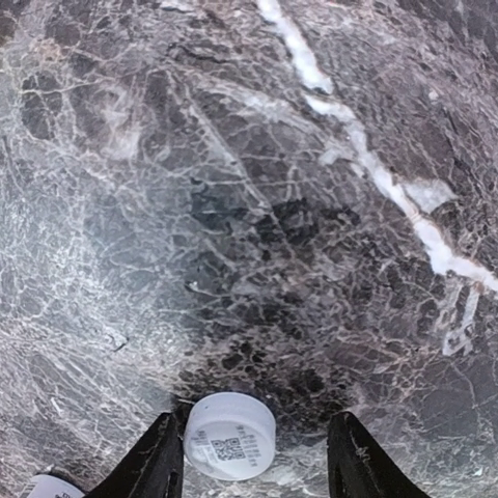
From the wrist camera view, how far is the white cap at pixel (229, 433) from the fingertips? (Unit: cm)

1.3 centimeters

